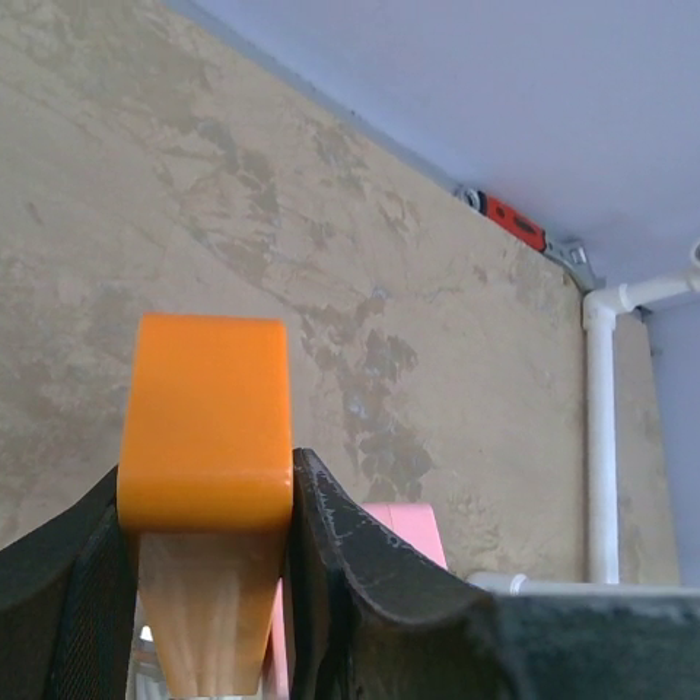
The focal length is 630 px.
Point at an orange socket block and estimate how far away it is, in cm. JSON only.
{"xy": [207, 426], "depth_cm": 11.3}
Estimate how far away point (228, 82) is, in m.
0.44
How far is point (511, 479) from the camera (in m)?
0.56
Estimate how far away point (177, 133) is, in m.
0.41
